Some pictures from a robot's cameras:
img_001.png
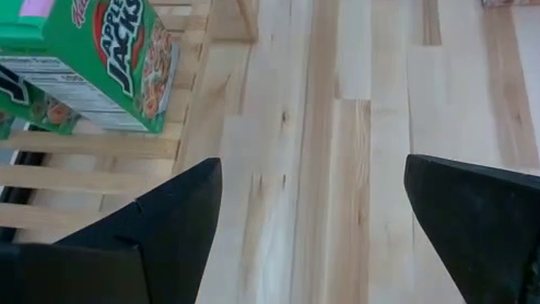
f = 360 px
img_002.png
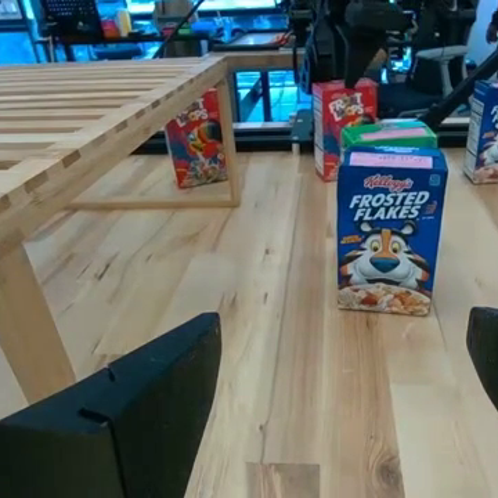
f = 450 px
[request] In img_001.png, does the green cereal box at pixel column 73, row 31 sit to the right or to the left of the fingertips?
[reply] left
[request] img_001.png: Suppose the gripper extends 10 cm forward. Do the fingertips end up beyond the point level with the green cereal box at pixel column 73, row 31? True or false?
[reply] true
